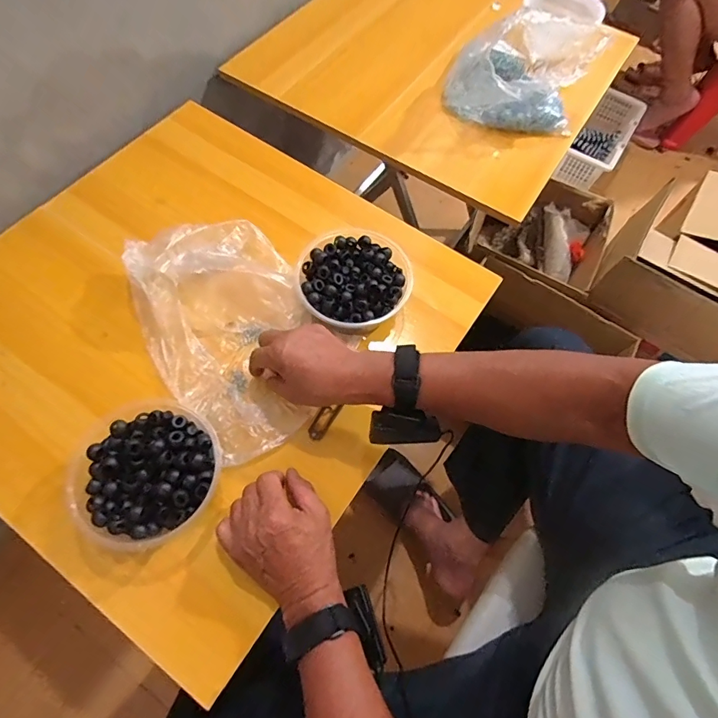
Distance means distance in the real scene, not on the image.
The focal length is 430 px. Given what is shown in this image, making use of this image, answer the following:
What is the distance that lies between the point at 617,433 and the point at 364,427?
0.852 ft

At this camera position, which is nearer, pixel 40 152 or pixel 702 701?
pixel 702 701

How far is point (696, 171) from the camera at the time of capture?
4.833ft

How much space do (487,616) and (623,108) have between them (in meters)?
1.570

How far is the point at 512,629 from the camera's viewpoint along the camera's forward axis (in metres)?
0.533

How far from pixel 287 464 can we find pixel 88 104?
58.3cm

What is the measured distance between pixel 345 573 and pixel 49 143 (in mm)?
897

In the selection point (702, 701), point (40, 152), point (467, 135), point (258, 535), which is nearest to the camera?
point (702, 701)

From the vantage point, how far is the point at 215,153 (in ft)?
2.261

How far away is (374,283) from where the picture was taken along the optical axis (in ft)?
1.788

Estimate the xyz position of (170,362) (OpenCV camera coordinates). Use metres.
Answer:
(-0.228, 0.005, 0.526)

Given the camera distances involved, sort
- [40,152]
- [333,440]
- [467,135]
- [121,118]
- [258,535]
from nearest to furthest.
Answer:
[258,535]
[333,440]
[40,152]
[121,118]
[467,135]

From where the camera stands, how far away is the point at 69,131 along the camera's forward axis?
24.03 inches

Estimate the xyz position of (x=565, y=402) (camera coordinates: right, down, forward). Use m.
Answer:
(0.177, 0.037, 0.372)

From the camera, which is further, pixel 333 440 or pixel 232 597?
pixel 333 440

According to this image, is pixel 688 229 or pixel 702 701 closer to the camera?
pixel 702 701

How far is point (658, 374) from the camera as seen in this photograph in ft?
1.086

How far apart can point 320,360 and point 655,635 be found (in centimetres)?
33.7

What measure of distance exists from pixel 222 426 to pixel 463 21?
1.026m

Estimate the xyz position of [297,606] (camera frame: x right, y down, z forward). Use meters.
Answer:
(-0.056, 0.225, 0.395)

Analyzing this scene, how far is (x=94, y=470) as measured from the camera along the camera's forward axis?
0.442m

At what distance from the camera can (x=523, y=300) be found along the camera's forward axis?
3.244 feet

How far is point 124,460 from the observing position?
45.0cm
